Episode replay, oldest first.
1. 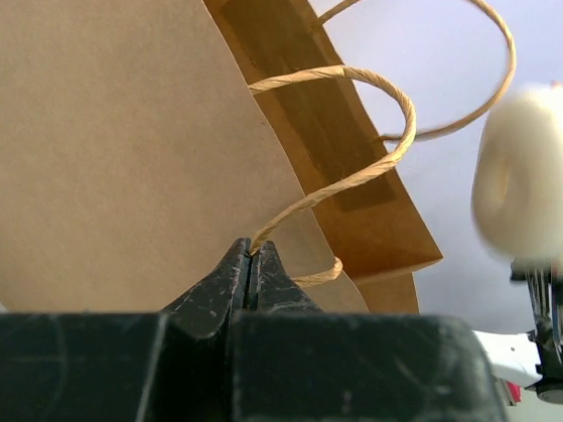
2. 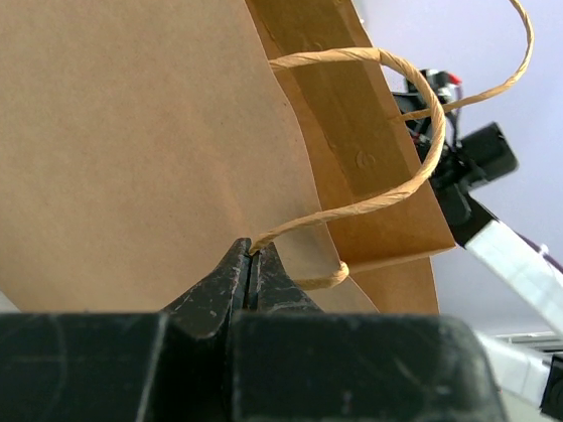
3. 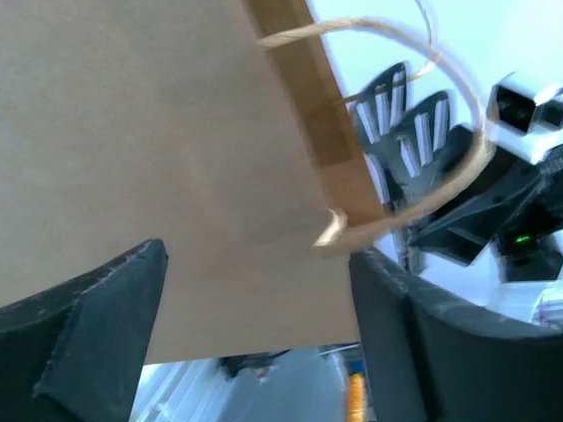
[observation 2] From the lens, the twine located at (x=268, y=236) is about 5.3 inches away.
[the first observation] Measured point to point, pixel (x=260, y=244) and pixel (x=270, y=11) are 5.6 inches apart.
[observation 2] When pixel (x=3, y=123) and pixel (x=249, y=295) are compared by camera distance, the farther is pixel (x=3, y=123).
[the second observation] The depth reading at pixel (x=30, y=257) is 9.8 inches.
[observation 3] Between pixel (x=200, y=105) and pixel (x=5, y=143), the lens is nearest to pixel (x=200, y=105).
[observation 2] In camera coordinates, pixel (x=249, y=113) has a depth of 5.3 inches.
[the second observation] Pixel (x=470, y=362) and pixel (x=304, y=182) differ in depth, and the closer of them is pixel (x=470, y=362).
